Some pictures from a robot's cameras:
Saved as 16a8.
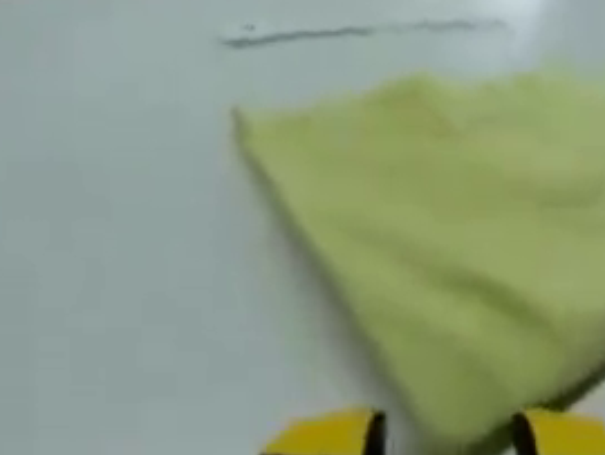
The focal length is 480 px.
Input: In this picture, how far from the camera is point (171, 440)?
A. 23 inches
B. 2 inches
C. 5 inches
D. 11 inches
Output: C.
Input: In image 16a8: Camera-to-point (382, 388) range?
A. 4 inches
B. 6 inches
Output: B.
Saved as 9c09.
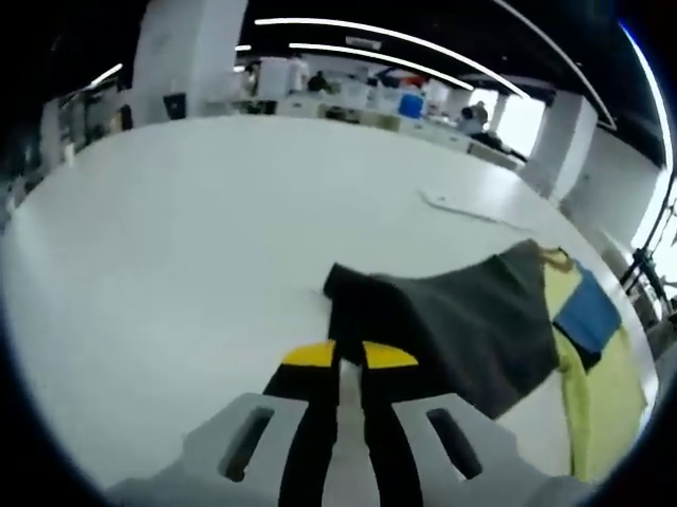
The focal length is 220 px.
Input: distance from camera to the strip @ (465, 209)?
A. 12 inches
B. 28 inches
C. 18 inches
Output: A.
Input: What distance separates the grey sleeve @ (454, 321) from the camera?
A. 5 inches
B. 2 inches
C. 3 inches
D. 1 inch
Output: A.
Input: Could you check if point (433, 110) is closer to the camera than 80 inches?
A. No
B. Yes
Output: A.
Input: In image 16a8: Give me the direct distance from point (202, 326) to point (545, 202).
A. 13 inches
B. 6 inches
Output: B.
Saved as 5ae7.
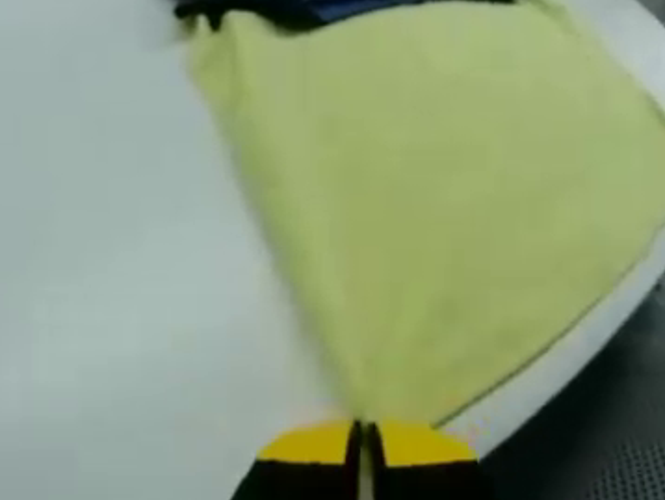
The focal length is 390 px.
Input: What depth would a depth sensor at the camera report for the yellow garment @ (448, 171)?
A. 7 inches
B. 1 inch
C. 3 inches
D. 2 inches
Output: A.
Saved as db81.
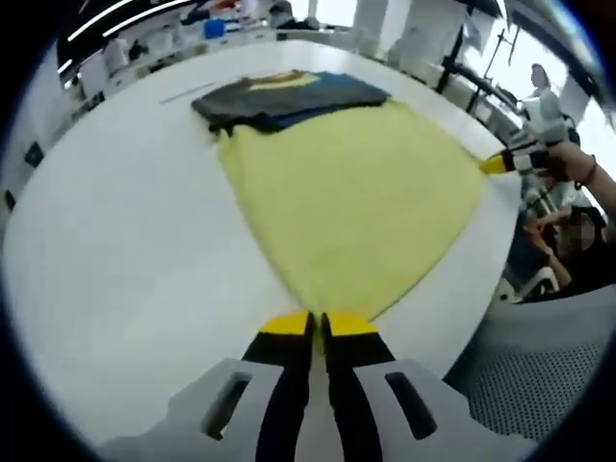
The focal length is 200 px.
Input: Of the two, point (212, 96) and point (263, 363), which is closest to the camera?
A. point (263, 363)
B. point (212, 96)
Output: A.
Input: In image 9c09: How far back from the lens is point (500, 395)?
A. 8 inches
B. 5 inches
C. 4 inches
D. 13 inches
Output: C.
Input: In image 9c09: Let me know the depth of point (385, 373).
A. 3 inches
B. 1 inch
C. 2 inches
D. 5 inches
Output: A.
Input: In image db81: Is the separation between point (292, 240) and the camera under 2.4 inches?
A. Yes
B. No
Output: B.
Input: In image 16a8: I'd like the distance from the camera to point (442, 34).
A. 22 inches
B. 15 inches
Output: B.
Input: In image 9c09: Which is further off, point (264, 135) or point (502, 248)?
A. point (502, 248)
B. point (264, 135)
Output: B.
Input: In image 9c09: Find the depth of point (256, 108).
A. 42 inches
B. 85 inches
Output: B.
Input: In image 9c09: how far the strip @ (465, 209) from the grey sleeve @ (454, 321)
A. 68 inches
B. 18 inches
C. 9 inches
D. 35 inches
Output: C.
